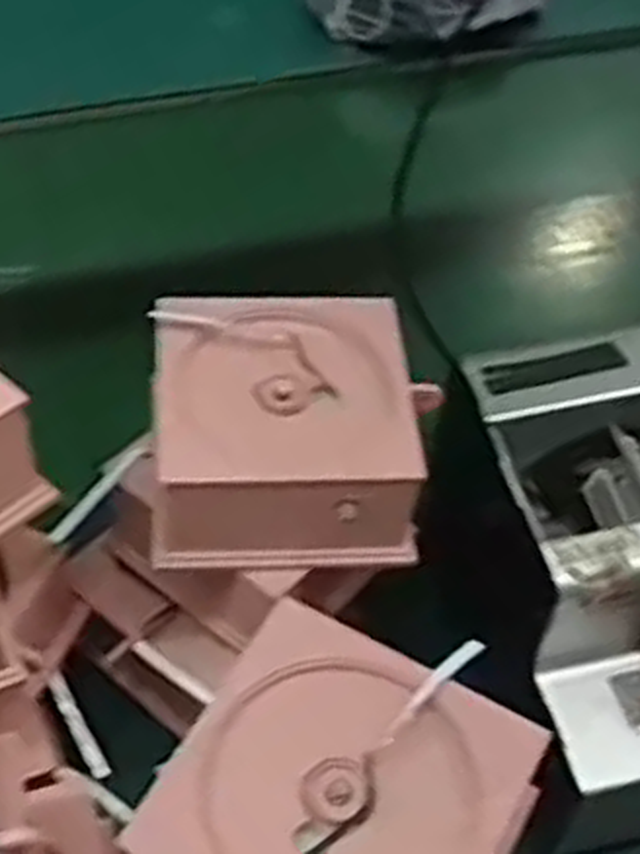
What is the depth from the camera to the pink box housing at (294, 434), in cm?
50.8
